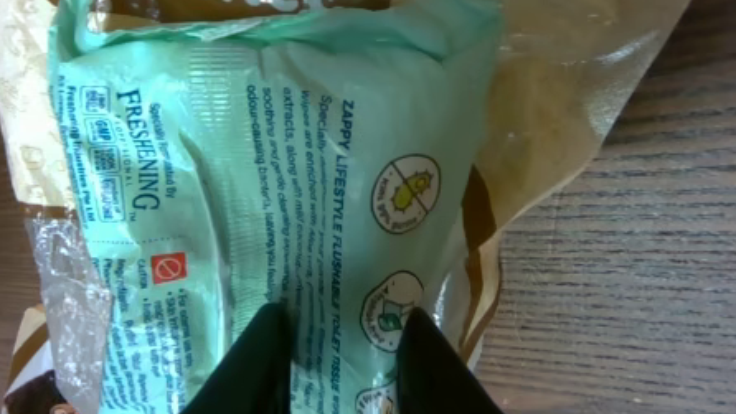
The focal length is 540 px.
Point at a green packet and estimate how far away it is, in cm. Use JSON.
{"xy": [273, 136], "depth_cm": 8.1}
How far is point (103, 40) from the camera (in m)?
0.084
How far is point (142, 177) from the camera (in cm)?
8.8
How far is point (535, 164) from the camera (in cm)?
10.0
